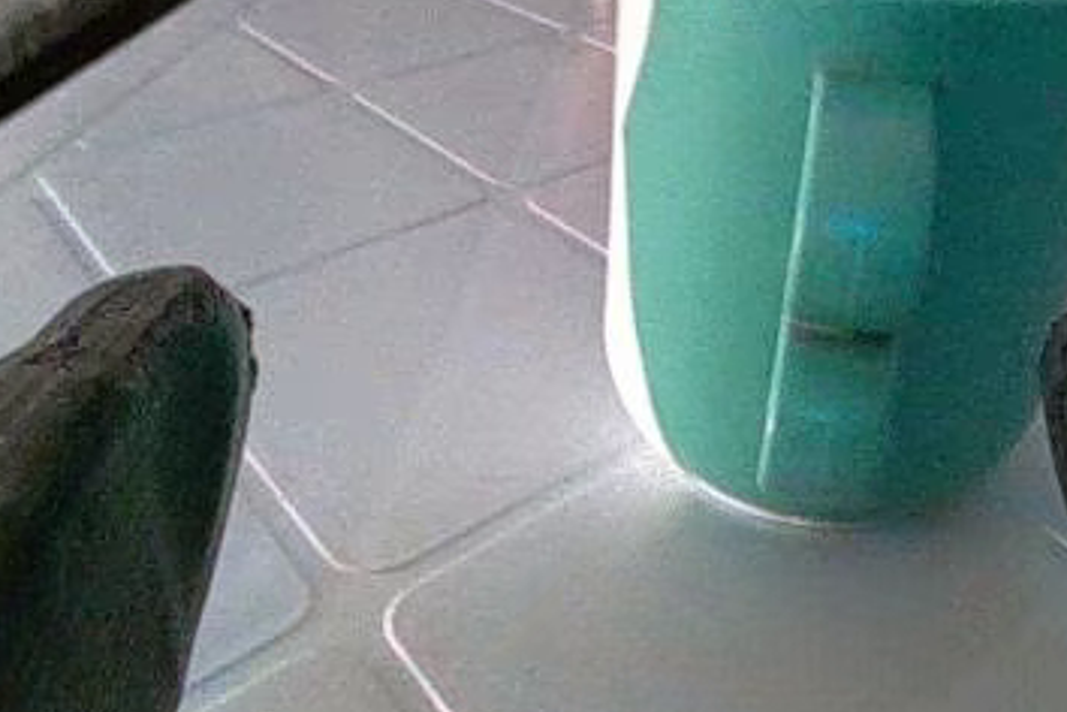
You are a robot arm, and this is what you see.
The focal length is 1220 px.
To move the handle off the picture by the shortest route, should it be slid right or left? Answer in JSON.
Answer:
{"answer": "right"}
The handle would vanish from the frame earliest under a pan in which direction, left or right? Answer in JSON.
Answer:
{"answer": "left"}
